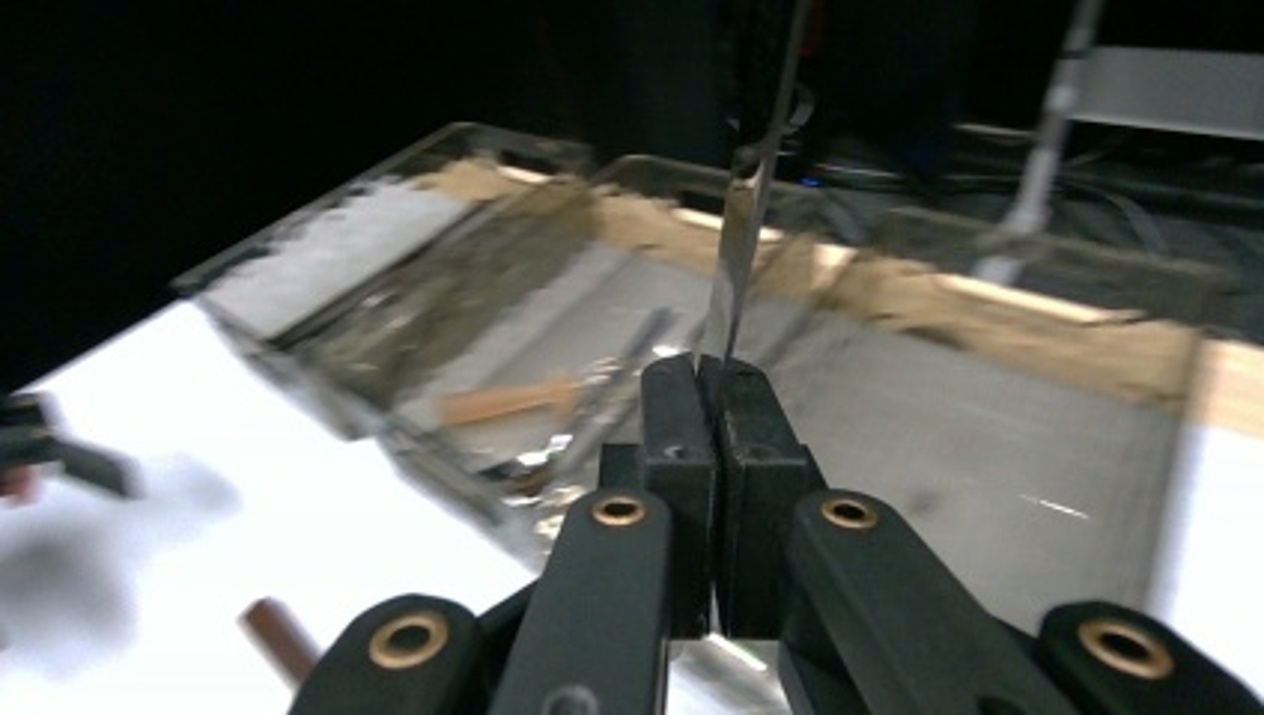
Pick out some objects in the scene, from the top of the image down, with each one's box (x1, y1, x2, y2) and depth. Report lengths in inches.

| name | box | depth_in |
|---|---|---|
| brown wooden stick | [438, 378, 581, 426] | 15.4 |
| brown wooden stick | [241, 599, 319, 688] | 12.5 |

